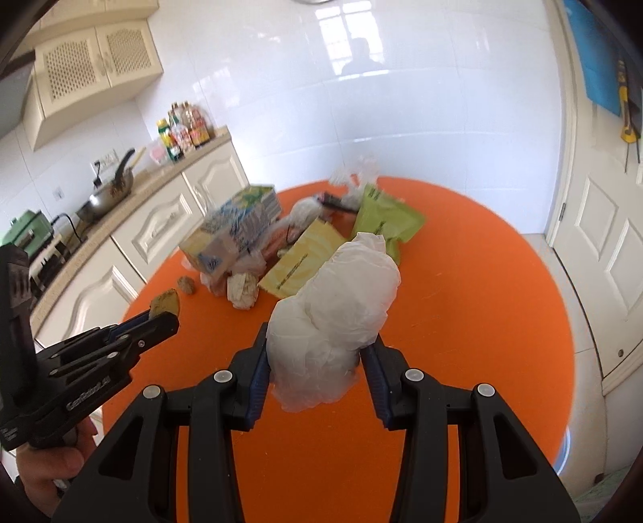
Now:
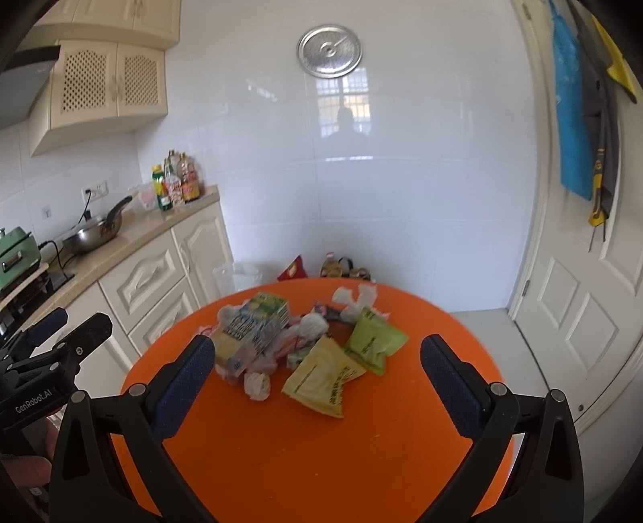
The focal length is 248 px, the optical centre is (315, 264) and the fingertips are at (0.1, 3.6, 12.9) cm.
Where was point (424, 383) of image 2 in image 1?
[452, 277]
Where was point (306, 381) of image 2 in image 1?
[293, 275]
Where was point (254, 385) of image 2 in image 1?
[234, 288]
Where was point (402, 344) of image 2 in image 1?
[420, 226]
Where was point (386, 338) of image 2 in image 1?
[398, 221]
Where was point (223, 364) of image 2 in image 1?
[201, 267]
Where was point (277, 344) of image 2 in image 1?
[264, 239]
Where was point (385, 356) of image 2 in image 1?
[398, 242]
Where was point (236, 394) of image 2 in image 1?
[222, 304]
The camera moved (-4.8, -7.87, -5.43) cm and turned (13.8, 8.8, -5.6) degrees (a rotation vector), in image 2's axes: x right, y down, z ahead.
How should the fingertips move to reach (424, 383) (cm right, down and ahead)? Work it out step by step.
In image 1: (452, 277)
Lens distortion: too large to triangulate
Estimated depth ≈ 27.3 cm
Right of the camera ≈ 14.2 cm
Down from the camera ≈ 15.4 cm
Offset = (right, down, depth) − fingertips = (14.2, 15.4, 27.3) − (0.1, 3.6, 12.9) = (14.1, 11.8, 14.4) cm
Would the fingertips close on that exact spot? no
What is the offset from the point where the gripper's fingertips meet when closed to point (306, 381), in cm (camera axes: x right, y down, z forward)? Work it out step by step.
In image 1: (293, 275)
Lens distortion: small
Corrected for the turn = (293, 275) rotated by (-13.8, -8.8, 5.6) degrees = (248, 334)
Shift in x = 248 − 306 = -58 px
Pixels from centre = 248 − 315 = -67 px
Depth = (focal length × move right − pixels from centre × move ahead) / shift = (248 × (-4.8) − (-67) × (-5.43)) / (-58) = (-1190.4 − 363.81) / (-58) = -1554.21 / (-58) = 26.8 cm
Right of the camera ≈ -1.1 cm
Down from the camera ≈ 13.8 cm
Offset = (right, down, depth) − fingertips = (-1.1, 13.8, 26.8) − (0.1, 3.6, 12.9) = (-1.2, 10.2, 13.9) cm
Would the fingertips close on that exact spot? no
